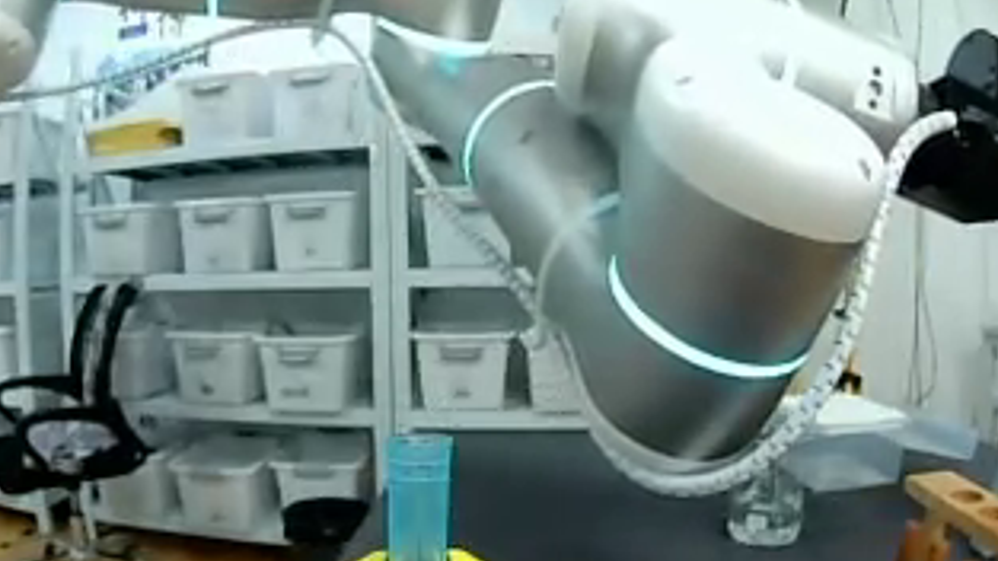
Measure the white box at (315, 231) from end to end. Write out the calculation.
Actual size ~ 29.0 cm
Endpoints: (271, 234), (363, 228)
Size in pixels = sqrt((363 - 271)**2 + (234 - 228)**2) = 92 px
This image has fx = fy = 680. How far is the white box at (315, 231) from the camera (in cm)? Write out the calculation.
Distance from the camera = focal length * actual size / size in pixels = 680 * 29.0 / 92 = 214.3 cm
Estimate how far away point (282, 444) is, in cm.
227.5
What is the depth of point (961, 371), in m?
2.12
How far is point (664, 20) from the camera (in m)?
0.28
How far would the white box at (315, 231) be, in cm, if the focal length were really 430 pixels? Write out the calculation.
Distance from the camera = focal length * actual size / size in pixels = 430 * 29.0 / 92 = 135.5 cm
